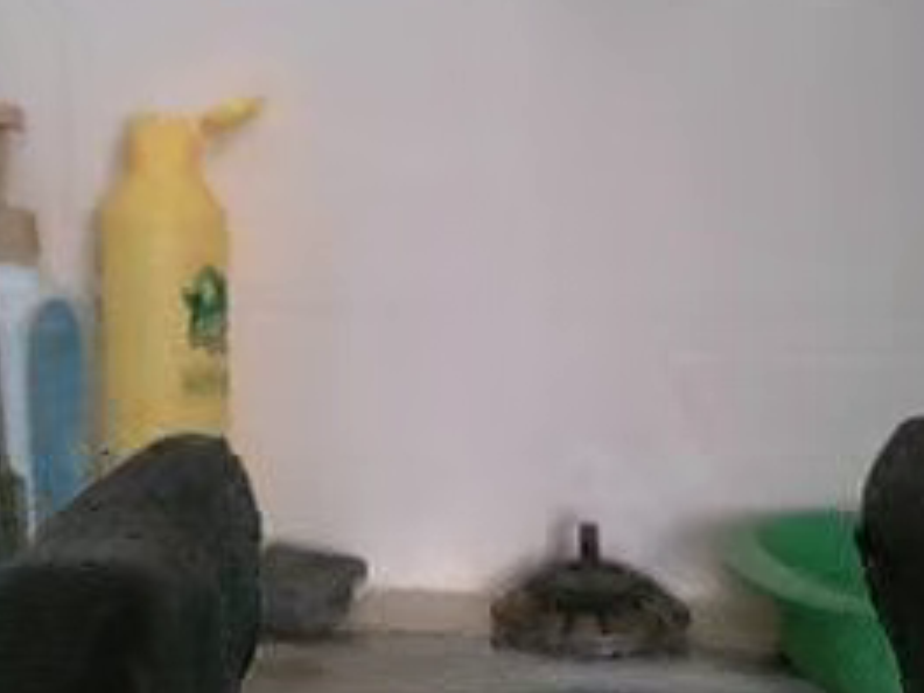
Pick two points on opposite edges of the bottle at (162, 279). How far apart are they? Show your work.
Actual size ≈ 4.6 cm
Edge pixels: (100, 273), (226, 286)
Apparent size = √((226 − 100)² + (286 − 273)²) = 127 px
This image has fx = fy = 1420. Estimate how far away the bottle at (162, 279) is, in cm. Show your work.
Distance = focal length × actual size ÷ apparent size = 1420 × 4.6 ÷ 127 = 51.4 cm
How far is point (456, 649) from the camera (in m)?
0.517
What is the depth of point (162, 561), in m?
0.077
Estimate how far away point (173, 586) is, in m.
0.075
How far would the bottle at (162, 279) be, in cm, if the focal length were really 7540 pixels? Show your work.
Distance = focal length × actual size ÷ apparent size = 7540 × 4.6 ÷ 127 = 273.1 cm
